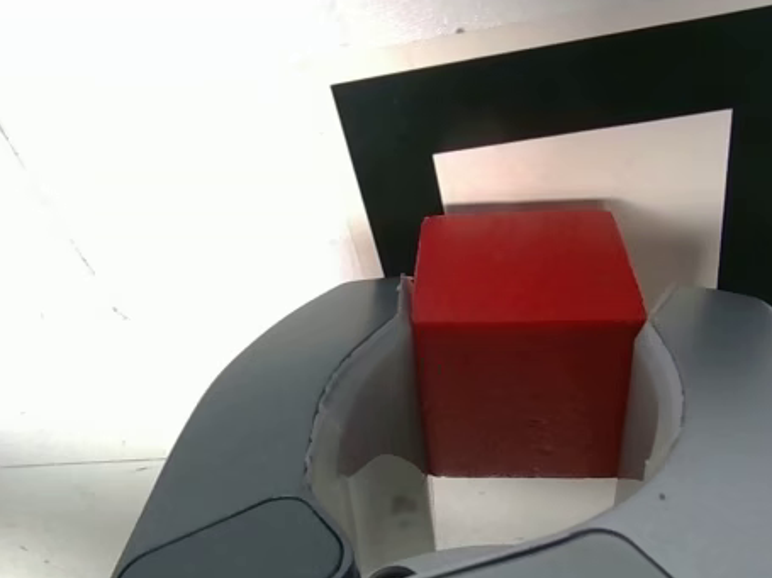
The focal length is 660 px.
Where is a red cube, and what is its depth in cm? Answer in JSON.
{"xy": [528, 304], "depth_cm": 11.0}
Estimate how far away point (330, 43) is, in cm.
13.2
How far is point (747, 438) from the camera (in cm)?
7.2
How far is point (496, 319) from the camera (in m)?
0.107
